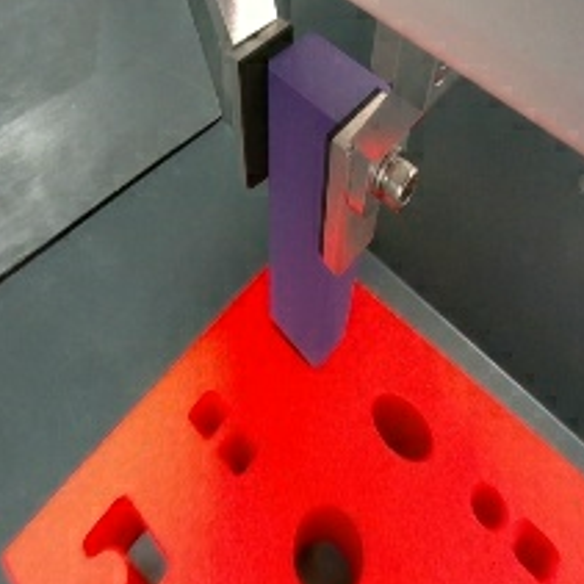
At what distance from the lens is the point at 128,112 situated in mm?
412

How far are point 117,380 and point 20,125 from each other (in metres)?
0.195

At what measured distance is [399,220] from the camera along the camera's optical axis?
34.9cm

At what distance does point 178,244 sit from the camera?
380mm

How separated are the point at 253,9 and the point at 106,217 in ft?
1.041

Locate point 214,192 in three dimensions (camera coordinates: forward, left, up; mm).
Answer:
(411, 74, 72)

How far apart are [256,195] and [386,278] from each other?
13.6cm

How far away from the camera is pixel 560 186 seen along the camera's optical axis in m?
0.264

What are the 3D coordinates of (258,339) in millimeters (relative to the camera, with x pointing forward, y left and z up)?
(276, 21, -22)

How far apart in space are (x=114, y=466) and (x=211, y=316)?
12.7 cm

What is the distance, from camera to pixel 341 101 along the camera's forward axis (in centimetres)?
11.8

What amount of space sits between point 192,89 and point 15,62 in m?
0.159

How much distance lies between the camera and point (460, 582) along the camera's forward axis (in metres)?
0.213

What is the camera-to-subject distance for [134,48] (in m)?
0.416

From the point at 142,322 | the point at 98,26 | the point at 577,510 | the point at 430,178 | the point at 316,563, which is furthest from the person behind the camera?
the point at 98,26

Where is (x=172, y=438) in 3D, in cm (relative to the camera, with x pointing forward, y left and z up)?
(24.5, 6.8, -6.3)

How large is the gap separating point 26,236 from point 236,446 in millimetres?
248

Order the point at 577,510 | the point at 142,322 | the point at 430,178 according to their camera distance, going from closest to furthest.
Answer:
the point at 577,510 < the point at 430,178 < the point at 142,322

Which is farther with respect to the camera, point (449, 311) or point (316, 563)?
point (449, 311)

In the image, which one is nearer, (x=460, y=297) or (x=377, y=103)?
(x=377, y=103)

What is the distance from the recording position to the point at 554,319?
29.0 cm

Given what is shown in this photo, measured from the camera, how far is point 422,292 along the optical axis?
0.354 m
